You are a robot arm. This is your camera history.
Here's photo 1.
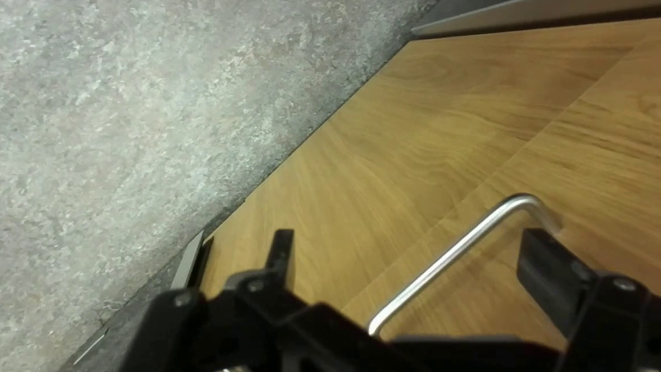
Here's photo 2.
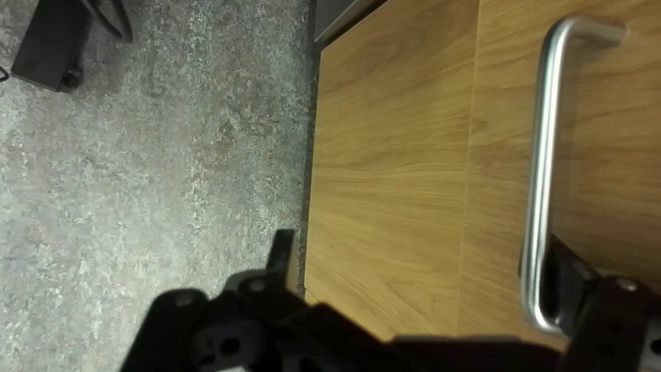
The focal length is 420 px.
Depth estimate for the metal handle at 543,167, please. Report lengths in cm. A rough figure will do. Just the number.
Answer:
15
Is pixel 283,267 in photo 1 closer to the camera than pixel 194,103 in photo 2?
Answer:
Yes.
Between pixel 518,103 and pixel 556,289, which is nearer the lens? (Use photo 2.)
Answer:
pixel 556,289
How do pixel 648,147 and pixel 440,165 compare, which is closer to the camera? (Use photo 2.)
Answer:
pixel 648,147
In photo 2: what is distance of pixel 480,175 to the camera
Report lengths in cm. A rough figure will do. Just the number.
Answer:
22
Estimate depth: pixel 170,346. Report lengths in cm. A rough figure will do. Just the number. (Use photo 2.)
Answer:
9
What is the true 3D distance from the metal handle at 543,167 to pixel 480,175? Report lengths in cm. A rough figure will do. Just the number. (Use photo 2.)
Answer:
7
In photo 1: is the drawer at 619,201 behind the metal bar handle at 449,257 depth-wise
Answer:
No.
